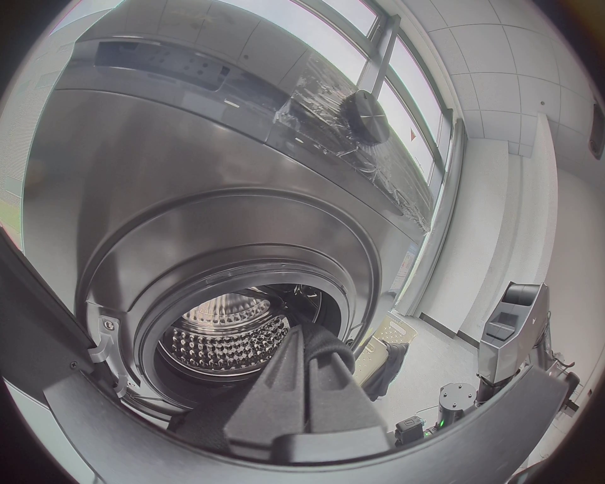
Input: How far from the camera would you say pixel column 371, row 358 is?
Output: 540 millimetres.
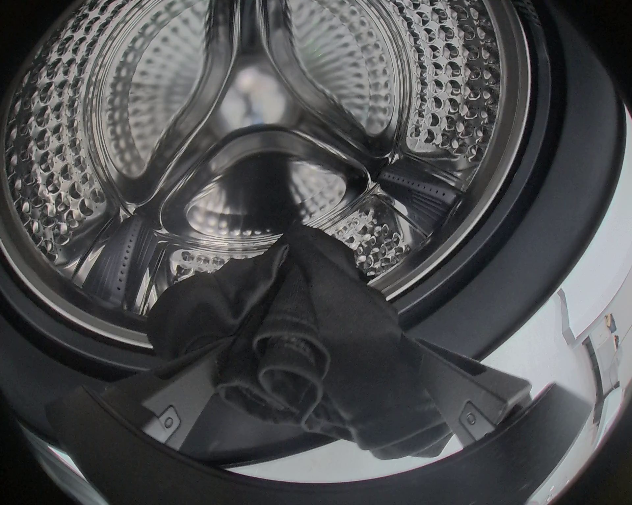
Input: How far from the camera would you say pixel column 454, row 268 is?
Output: 104 millimetres.
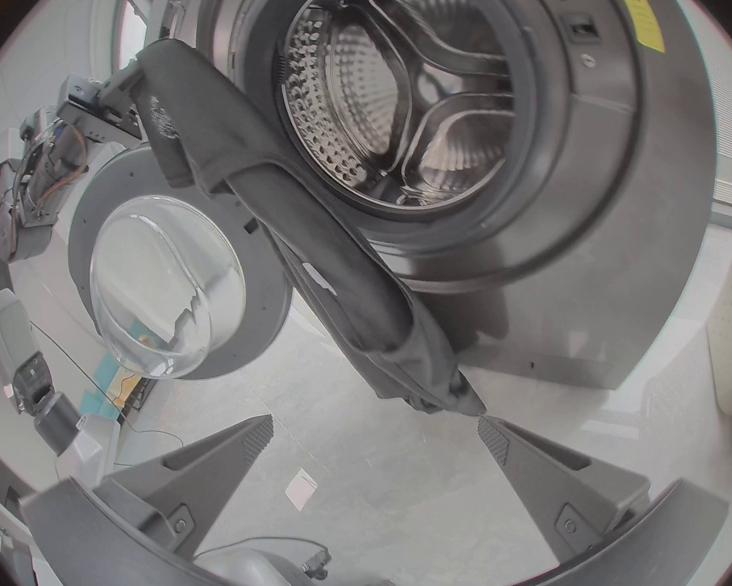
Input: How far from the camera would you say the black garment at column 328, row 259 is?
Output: 149 millimetres.
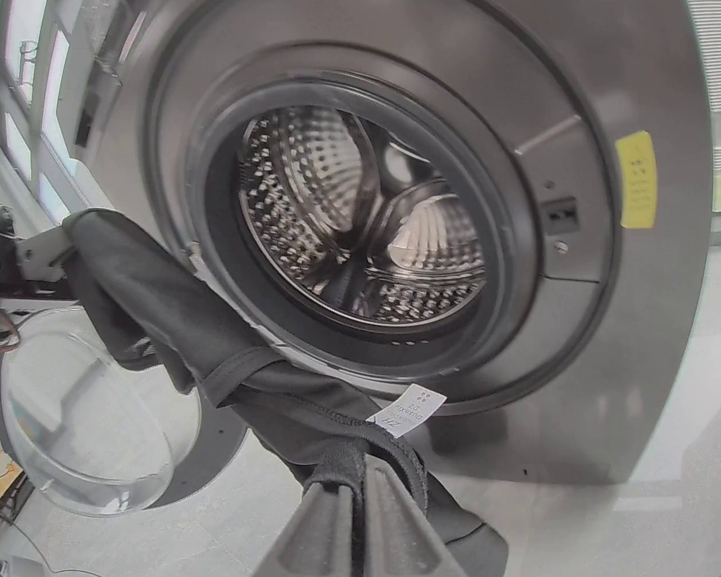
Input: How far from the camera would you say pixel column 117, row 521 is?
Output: 697 millimetres.
